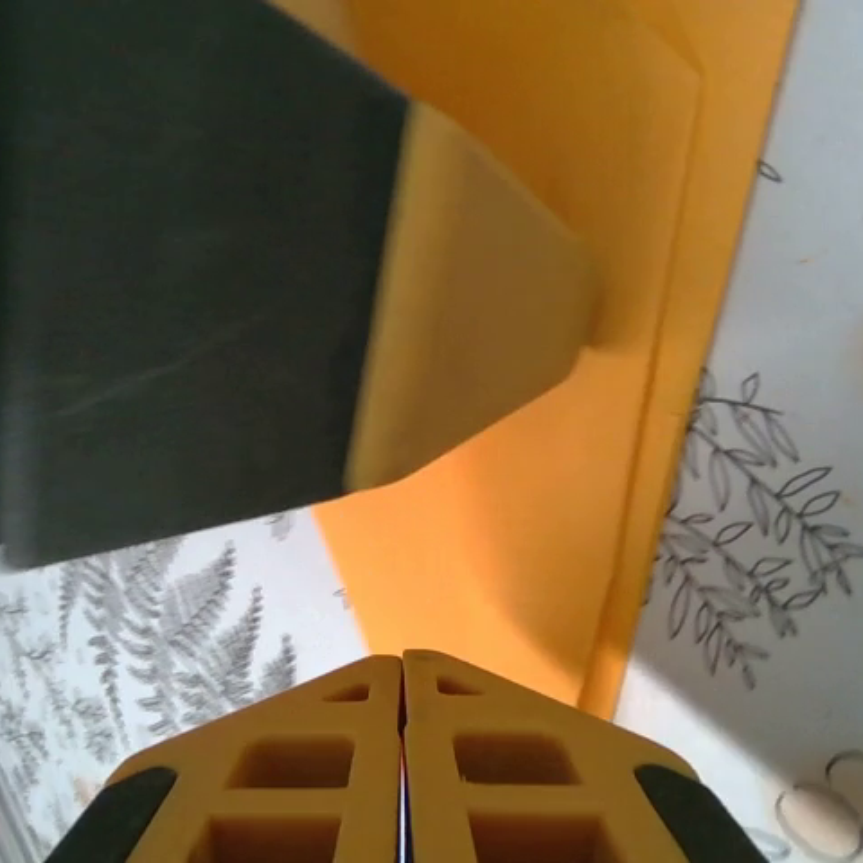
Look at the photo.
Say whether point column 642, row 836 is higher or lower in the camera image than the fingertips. Point column 642, row 836 is lower in the camera image.
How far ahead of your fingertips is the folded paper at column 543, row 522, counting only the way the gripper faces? Roughly 2.0 cm ahead of the tips.
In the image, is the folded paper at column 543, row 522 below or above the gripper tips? The folded paper at column 543, row 522 appears above the gripper tips in the image.
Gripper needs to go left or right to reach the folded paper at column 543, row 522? Right, I think.
